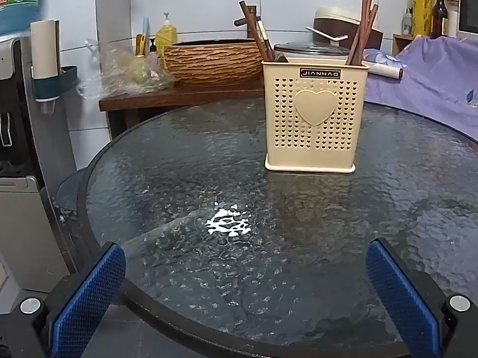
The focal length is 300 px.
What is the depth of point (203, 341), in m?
0.19
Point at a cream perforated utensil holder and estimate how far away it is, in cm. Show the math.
Pixel: (314, 96)
Opposite edges: (266, 113), (361, 116)
Size in the image = sqrt((361 - 266)**2 + (116 - 113)**2) = 95 px
Actual size ~ 13.0 cm
Distance from the camera = focal length * actual size / size in the image = 300 * 13.0 / 95 = 41.1 cm
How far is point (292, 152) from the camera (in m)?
0.43
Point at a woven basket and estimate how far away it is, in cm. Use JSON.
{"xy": [223, 61], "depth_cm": 92.3}
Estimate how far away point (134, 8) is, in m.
1.19
